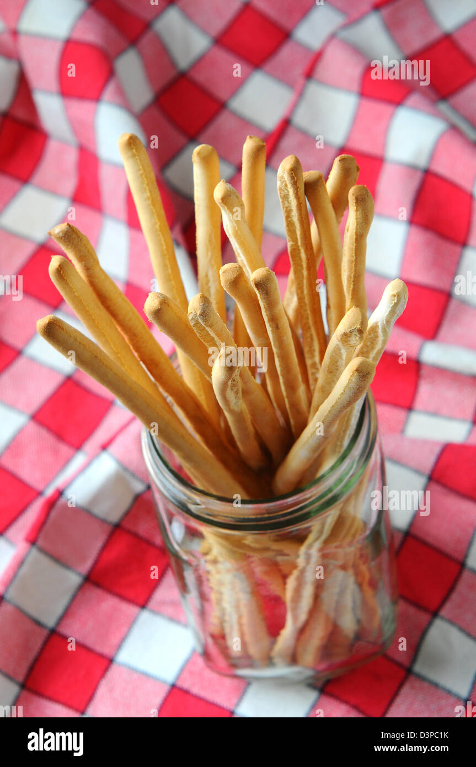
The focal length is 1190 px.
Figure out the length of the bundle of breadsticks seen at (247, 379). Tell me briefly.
Maybe 17.7 cm.
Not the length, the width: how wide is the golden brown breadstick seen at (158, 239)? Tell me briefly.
Approximately 0.8 cm.
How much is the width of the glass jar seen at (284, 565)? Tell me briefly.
It's about 8.8 cm across.
